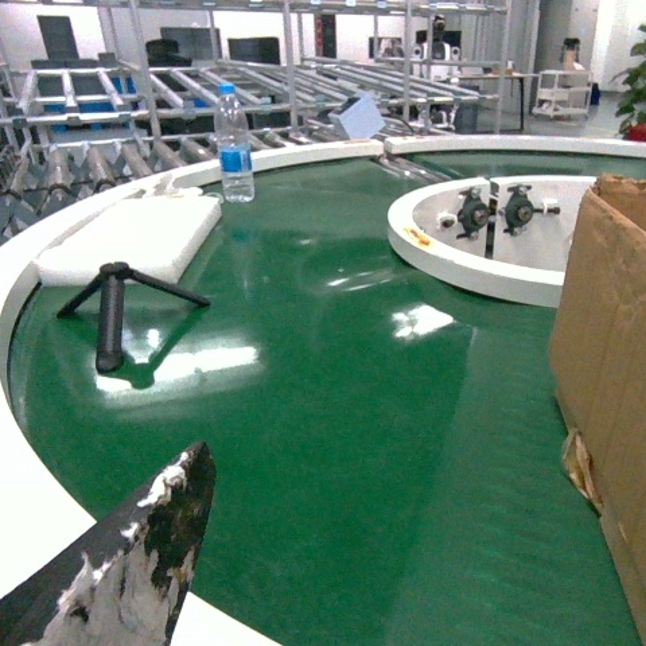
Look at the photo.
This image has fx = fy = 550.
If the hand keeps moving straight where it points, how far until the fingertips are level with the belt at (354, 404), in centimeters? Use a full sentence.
To be level with the belt at (354, 404), the gripper must still advance 33.4 centimeters.
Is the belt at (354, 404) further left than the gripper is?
Yes
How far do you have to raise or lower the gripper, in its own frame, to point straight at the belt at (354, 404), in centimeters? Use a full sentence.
The TCP, moving up or down in the tool frame to center on the belt at (354, 404), needs to go 24.5 centimeters down.
